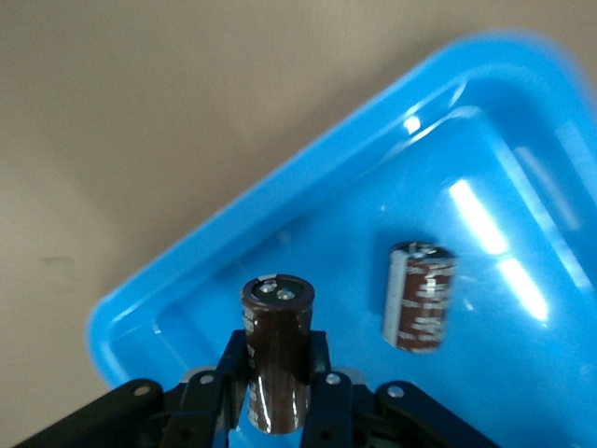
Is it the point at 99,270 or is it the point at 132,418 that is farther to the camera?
the point at 99,270

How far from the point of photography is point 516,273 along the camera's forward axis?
18.0 cm

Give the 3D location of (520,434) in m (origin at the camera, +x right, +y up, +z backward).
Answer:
(0.124, -0.117, -0.203)

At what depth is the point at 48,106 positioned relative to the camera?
0.198 meters

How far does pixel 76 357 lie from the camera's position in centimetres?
24.2

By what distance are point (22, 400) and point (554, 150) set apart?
359 millimetres

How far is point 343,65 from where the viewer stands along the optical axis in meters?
0.170

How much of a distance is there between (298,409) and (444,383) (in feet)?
0.319

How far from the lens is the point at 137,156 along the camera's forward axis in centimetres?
19.8

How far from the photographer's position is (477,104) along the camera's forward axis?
156mm

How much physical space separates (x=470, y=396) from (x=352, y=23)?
204 millimetres

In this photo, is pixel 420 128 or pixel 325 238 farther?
pixel 325 238

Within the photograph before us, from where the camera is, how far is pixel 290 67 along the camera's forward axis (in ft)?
0.570

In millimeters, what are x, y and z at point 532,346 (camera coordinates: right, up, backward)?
(121, -62, -188)

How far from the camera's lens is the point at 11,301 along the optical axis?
0.778ft

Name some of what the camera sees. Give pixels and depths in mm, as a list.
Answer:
- dark brown cylindrical capacitor (276, 350): 138 mm

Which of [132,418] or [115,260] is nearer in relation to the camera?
[132,418]

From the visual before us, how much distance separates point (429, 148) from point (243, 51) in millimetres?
101
